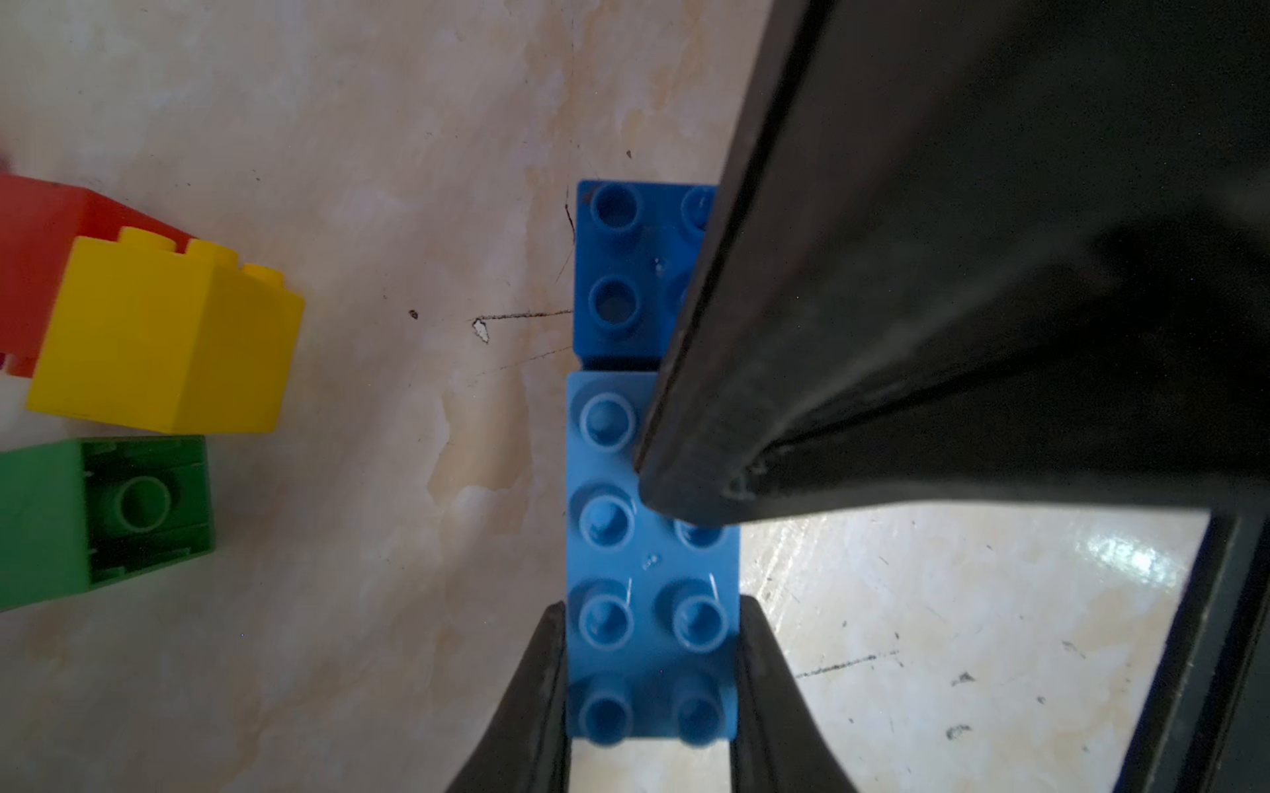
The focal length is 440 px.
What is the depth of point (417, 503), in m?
0.13
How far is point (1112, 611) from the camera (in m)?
0.14
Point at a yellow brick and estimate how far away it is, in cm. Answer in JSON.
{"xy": [164, 343], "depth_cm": 10.1}
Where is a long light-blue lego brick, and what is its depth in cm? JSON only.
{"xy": [654, 550], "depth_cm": 7.8}
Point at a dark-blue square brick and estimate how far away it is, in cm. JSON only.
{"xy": [618, 267], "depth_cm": 7.9}
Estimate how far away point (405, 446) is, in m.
0.13
